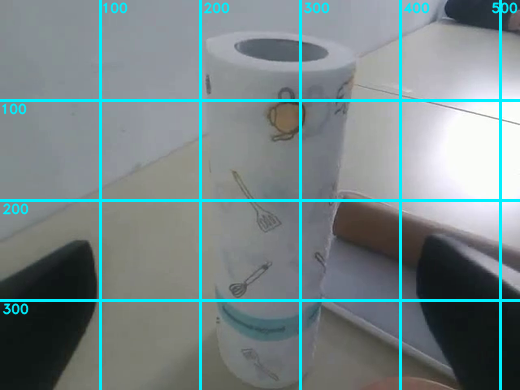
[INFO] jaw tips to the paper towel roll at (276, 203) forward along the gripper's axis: 9 centimetres
